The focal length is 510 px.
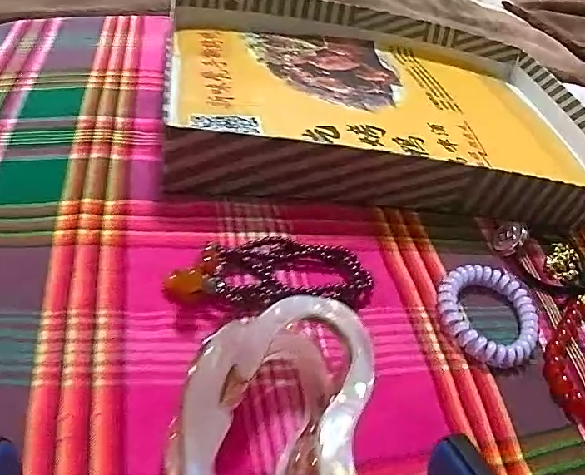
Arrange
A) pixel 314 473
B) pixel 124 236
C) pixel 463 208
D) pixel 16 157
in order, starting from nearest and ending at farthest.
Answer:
pixel 314 473 → pixel 124 236 → pixel 16 157 → pixel 463 208

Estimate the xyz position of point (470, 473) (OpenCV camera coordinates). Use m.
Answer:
(0.038, 0.047, 0.092)

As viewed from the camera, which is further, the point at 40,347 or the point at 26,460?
the point at 40,347

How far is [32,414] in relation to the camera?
138 mm

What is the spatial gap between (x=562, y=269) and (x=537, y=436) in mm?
111

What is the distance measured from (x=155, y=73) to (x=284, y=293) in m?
0.195

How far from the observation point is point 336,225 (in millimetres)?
237

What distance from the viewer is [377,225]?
0.805ft

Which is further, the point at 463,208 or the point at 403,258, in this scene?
the point at 463,208

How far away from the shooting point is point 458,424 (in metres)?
0.171

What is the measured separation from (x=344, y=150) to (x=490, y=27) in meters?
0.806

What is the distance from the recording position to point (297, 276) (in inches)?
8.22

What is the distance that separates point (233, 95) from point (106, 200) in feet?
0.400

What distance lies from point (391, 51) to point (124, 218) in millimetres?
313

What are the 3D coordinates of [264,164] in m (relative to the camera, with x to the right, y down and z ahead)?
(-0.012, -0.032, 0.225)

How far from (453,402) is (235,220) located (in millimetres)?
119

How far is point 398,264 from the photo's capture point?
8.98 inches

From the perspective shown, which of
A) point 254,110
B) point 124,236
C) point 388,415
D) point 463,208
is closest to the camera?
point 388,415

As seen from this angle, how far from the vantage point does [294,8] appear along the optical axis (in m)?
0.399

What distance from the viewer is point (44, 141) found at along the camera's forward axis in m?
0.242

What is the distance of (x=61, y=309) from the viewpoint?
171mm

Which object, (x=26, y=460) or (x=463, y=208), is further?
(x=463, y=208)

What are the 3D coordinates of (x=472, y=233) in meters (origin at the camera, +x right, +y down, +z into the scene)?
(0.096, -0.004, 0.261)
